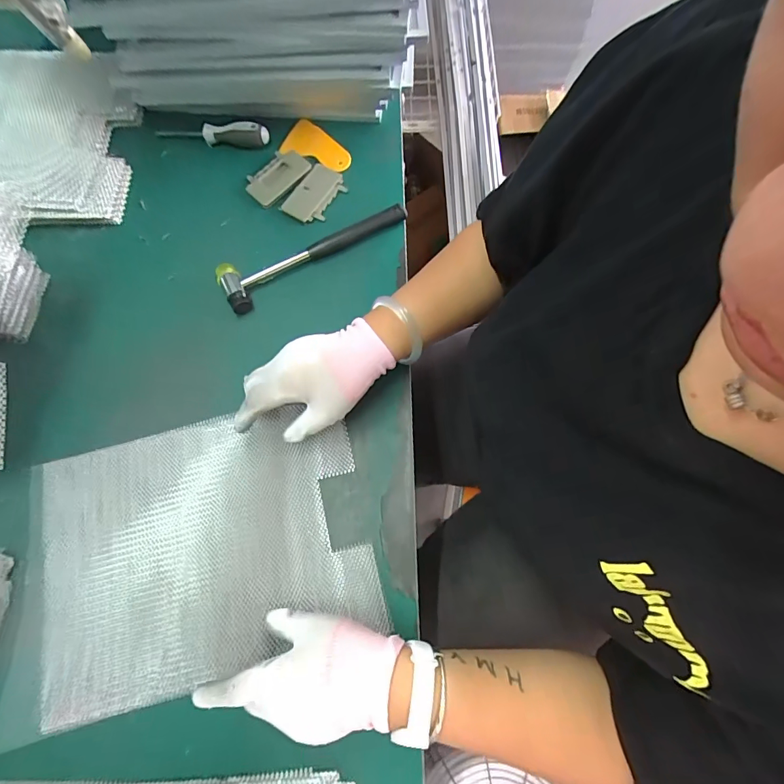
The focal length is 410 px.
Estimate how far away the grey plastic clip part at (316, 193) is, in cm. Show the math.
Edges: (333, 170), (297, 219)
True span: about 8.1 cm
Span in the image = sqrt((333 - 297)^2 + (219 - 170)^2) = 61 px
Distance = focal length * true span / span in the image = 410 * 8.1 / 61 = 54.4 cm
